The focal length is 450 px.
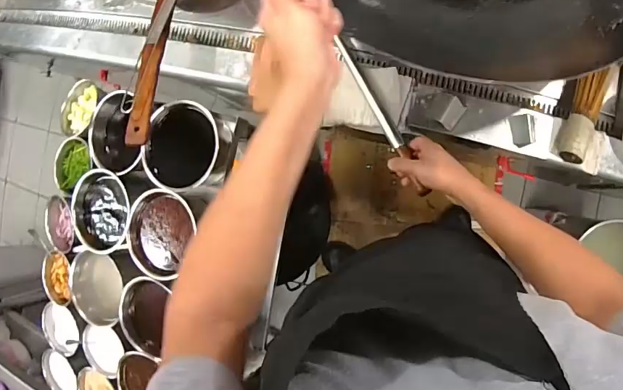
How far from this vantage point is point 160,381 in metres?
0.314

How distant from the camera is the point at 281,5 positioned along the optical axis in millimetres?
415

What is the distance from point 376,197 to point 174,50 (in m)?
1.021

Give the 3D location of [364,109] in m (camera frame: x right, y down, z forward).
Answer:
(0.090, -0.146, 0.753)

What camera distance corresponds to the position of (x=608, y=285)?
14.56 inches

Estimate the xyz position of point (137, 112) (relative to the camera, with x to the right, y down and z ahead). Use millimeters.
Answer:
(-279, -123, 658)

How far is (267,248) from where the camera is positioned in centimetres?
40.9

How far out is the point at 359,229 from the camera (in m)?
1.567

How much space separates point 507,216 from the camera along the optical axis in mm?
505

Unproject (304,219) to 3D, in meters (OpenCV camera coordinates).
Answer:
(-0.023, 0.082, 1.489)

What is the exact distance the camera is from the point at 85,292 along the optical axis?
0.848 m

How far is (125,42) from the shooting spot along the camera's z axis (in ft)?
3.080

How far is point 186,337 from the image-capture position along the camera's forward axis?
36.8 centimetres
